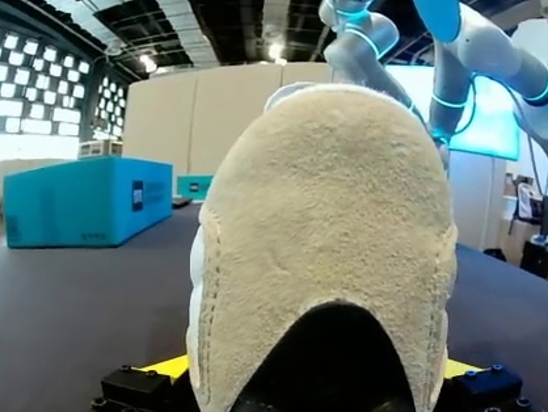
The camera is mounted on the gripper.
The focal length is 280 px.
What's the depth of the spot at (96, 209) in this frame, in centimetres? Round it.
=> roughly 38 centimetres
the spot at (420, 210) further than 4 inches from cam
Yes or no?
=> no
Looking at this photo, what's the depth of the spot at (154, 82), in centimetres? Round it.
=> roughly 241 centimetres
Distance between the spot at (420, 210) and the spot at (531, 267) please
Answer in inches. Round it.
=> roughly 102 inches
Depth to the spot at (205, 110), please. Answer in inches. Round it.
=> roughly 93 inches
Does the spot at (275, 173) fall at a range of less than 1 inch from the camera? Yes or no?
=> no
